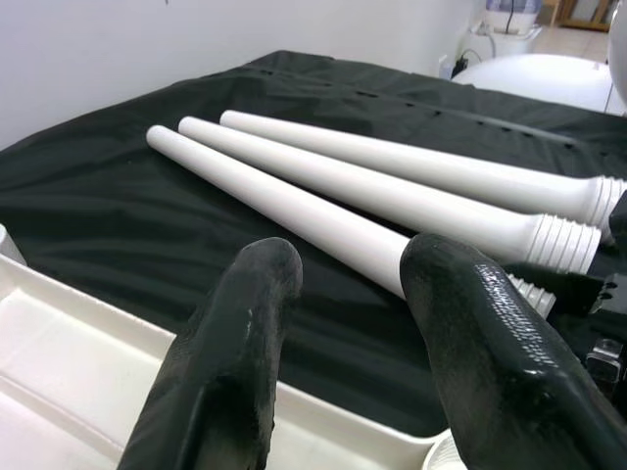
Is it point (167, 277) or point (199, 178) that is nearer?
point (167, 277)

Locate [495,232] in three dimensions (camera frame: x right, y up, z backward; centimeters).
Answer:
(11.8, 0.1, -27.0)

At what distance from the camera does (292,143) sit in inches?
16.24

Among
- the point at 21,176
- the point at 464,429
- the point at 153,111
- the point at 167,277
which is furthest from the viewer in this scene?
the point at 153,111

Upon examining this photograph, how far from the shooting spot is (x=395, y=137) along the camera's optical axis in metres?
0.438

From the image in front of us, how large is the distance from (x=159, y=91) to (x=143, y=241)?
29.6 cm

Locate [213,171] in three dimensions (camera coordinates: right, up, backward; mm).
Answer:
(-96, 56, -360)

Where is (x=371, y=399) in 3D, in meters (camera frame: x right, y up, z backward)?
(0.026, -0.084, -0.202)

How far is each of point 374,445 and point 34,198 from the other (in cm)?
34.4

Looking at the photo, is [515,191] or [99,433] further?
[515,191]

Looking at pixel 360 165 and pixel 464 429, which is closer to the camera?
pixel 464 429

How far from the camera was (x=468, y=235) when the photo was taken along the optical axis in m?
0.283

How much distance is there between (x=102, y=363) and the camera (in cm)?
21.8

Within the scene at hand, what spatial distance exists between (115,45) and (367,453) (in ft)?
1.657

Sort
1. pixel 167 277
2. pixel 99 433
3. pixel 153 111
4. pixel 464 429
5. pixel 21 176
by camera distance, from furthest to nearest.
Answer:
pixel 153 111
pixel 21 176
pixel 167 277
pixel 99 433
pixel 464 429

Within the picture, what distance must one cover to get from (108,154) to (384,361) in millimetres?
346

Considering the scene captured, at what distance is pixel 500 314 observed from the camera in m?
0.063

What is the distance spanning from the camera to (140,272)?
0.913ft

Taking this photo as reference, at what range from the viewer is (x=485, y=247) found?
10.79 inches

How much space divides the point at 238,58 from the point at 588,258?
0.569 metres

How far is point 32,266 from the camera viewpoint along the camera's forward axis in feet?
0.934

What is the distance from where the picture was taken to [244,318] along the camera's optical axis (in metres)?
0.063

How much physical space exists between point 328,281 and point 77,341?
155 mm
